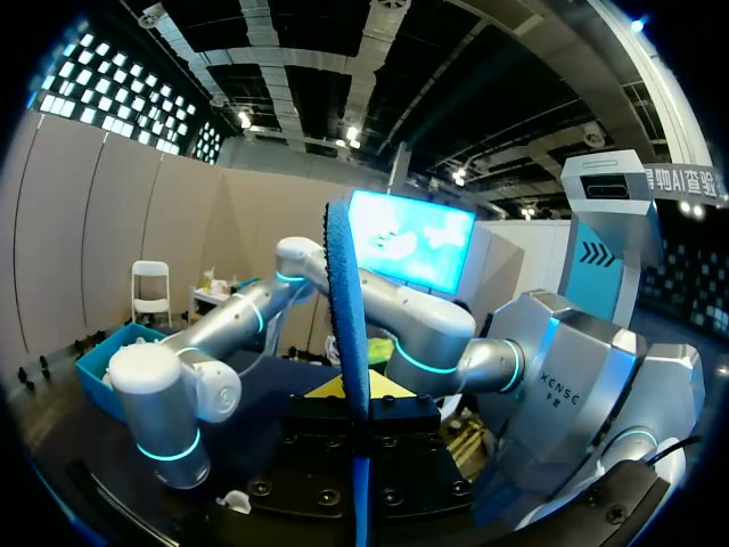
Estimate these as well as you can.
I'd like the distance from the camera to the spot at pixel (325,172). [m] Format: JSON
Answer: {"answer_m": 6.79}
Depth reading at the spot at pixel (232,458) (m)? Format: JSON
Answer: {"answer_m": 0.44}
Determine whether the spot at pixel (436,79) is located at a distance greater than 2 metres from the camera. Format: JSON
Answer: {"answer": true}
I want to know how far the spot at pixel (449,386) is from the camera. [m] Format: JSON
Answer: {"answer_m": 0.38}
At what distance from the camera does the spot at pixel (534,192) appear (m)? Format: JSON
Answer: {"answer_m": 5.28}
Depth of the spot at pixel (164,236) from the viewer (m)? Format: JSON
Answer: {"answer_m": 1.88}
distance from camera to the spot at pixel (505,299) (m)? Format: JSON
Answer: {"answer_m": 2.58}
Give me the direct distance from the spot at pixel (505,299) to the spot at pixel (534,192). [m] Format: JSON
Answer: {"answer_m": 4.99}
